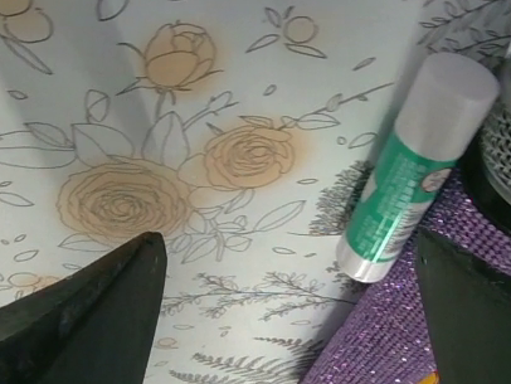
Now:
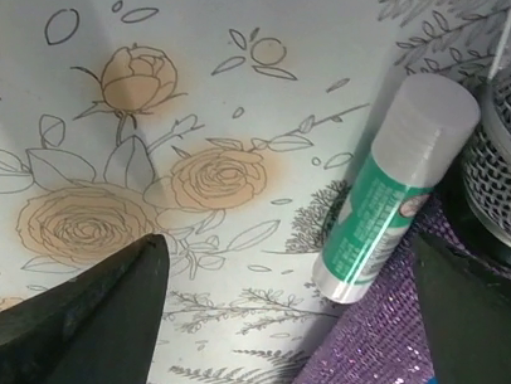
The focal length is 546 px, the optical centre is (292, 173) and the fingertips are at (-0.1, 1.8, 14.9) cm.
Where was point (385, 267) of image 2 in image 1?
[406, 246]
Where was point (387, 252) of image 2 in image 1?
[409, 228]
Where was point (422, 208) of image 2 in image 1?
[444, 183]
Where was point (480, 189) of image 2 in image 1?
[499, 161]
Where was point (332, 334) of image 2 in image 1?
[349, 321]
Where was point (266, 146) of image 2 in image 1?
[295, 124]
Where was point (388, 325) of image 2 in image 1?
[404, 311]
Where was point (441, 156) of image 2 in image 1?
[462, 131]
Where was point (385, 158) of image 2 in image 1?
[409, 133]
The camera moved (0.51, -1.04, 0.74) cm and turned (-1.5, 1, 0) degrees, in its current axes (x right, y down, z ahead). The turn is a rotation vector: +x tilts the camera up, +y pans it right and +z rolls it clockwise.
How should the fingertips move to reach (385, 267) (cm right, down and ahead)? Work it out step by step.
Match in image 1: (406, 246)
Lens distortion: small
With the camera's turn undone = (406, 246) rotated by (1.5, -1, 0) degrees = (396, 231)
Disparity in y = 231 - 267 = -36 px
Pixels from centre = 231 - 173 = 58 px
Depth = (focal length × move down - pixels from centre × move ahead) / disparity = (546 × (-1.04) - 58 × 0.74) / (-36) = (-567.84 - 42.92) / (-36) = -610.76 / (-36) = 17.0 cm
Right of the camera = (x - centre x) × depth / focal length = (385 - 292) × 17.0 / 546 = 2.9 cm
Down from the camera = (y - centre y) × depth / focal length = (267 - 173) × 17.0 / 546 = 2.9 cm
Offset = (right, down, depth) - fingertips = (2.9, 2.9, 17.0) - (-0.1, 1.8, 14.9) = (3.0, 1.1, 2.1) cm
If I closed now, would that point be between the fingertips? no
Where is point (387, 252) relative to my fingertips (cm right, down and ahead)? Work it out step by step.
Match in image 1: (409, 228)
Lens distortion: small
With the camera's turn undone = (409, 228) rotated by (1.5, -1, 0) degrees = (399, 213)
Disparity in y = 213 - 252 = -39 px
Pixels from centre = 213 - 173 = 40 px
Depth = (focal length × move down - pixels from centre × move ahead) / disparity = (546 × (-1.04) - 40 × 0.74) / (-39) = (-567.84 - 29.6) / (-39) = -597.44 / (-39) = 15.3 cm
Right of the camera = (x - centre x) × depth / focal length = (387 - 292) × 15.3 / 546 = 2.7 cm
Down from the camera = (y - centre y) × depth / focal length = (252 - 173) × 15.3 / 546 = 2.2 cm
Offset = (right, down, depth) - fingertips = (2.7, 2.2, 15.3) - (-0.1, 1.8, 14.9) = (2.8, 0.4, 0.4) cm
If I closed now, would that point be between the fingertips? maybe
